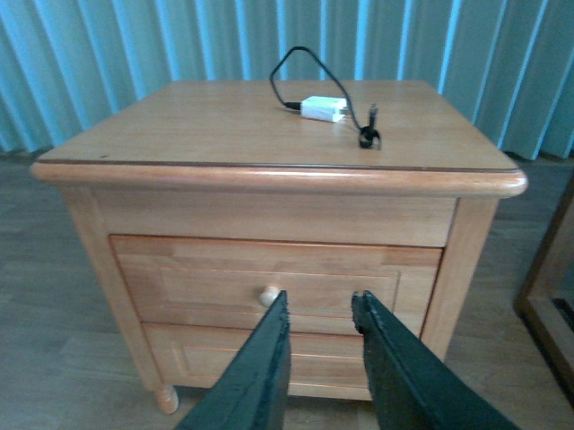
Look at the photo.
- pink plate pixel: no pink plate in view
- the drawer at (x=198, y=268) depth: 0.43 meters
